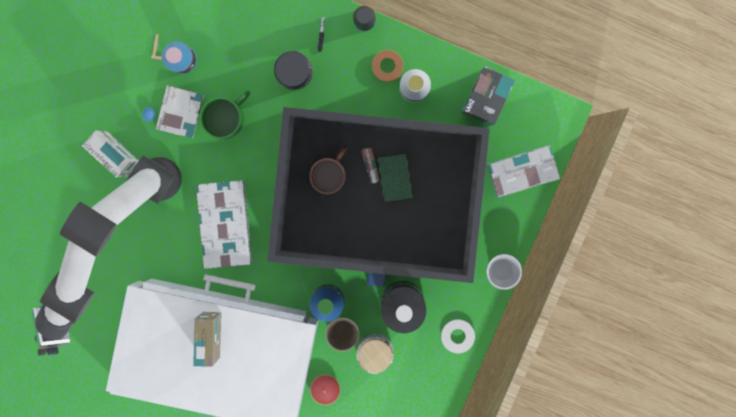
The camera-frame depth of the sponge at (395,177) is 4.03 metres.
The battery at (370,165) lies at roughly 4.05 metres from the camera.
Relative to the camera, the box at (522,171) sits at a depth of 3.98 metres.
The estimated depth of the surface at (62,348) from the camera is 4.08 metres.
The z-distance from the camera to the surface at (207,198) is 4.01 metres.
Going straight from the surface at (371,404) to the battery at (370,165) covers 0.49 metres.
